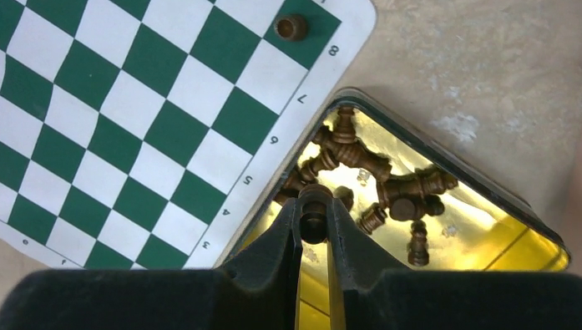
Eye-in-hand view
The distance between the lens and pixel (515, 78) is 22.1 centimeters.
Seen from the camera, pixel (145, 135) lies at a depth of 27.8 centimeters.
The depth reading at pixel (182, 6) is 24.1 centimeters.
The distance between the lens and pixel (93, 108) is 27.7 centimeters.
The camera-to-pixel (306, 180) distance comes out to 25.8 centimeters.
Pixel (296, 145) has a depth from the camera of 25.9 centimeters.
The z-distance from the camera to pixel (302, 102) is 24.8 centimeters.
